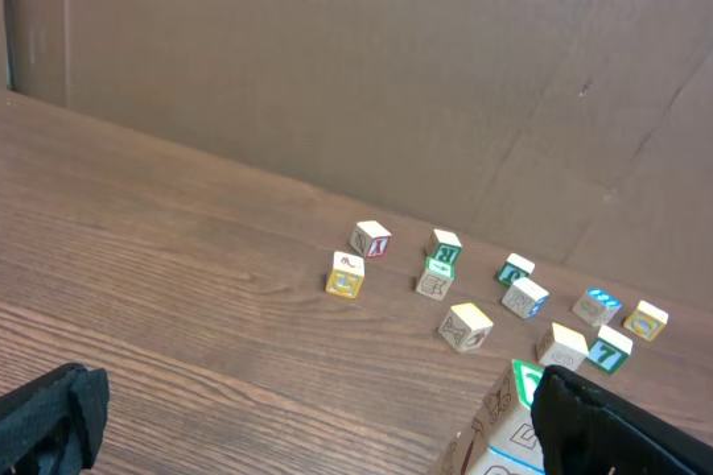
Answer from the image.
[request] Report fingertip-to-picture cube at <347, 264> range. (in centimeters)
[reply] 31.4 centimetres
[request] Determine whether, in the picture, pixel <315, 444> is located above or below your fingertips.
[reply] below
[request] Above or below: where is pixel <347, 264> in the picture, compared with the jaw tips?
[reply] above
